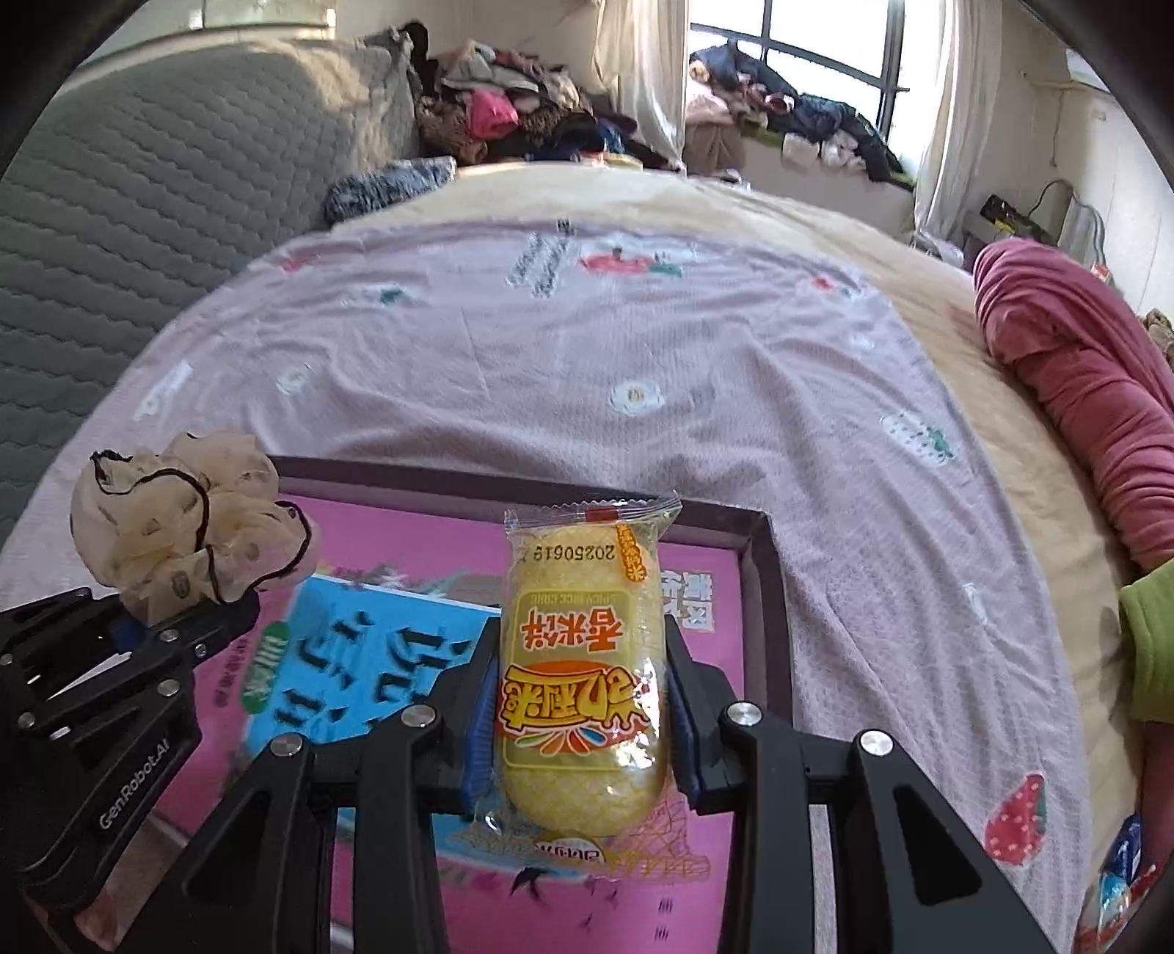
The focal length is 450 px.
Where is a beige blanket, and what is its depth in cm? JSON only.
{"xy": [660, 205], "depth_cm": 71.8}
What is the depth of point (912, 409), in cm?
31.1
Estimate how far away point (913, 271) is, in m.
0.69
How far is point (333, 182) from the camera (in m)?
0.72
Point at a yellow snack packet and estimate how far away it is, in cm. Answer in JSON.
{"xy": [582, 668], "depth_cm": 9.3}
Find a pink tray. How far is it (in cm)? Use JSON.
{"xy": [771, 587], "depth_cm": 18.8}
